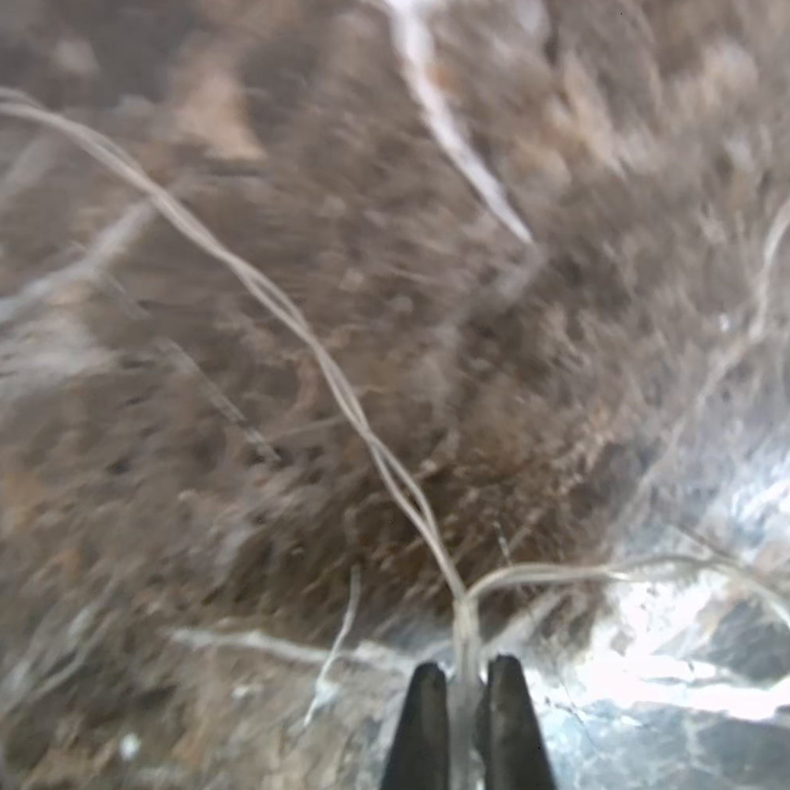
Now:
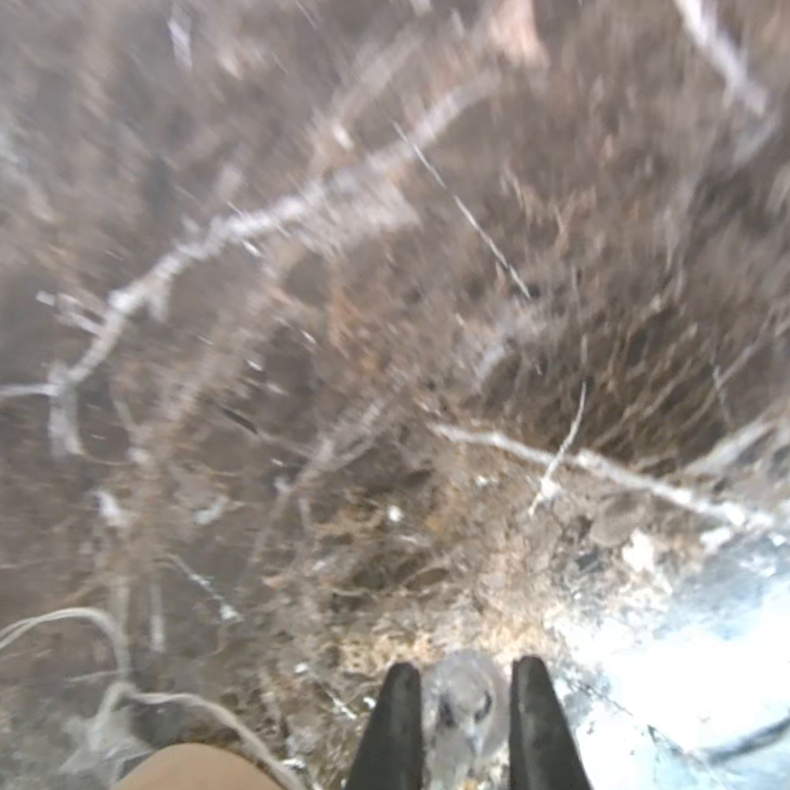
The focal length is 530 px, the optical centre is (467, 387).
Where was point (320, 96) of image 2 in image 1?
out of view
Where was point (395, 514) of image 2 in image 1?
[132, 744]
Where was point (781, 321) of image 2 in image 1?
[565, 479]
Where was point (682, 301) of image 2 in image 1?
[458, 461]
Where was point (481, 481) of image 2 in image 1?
[240, 691]
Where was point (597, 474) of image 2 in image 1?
[381, 668]
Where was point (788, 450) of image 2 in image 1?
[584, 618]
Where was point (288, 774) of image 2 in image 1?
out of view
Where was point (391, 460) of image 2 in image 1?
[117, 679]
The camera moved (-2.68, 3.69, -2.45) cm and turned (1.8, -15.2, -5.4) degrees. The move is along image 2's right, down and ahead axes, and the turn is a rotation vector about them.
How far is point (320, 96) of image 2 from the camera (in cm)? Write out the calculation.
In image 1: out of view, so can't triangulate
Depth ≈ 15.3 cm
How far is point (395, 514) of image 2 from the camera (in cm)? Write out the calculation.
In image 1: (132, 744)
Lens distortion: small, but non-square pixels can throw off triangulation
Depth ≈ 15.5 cm
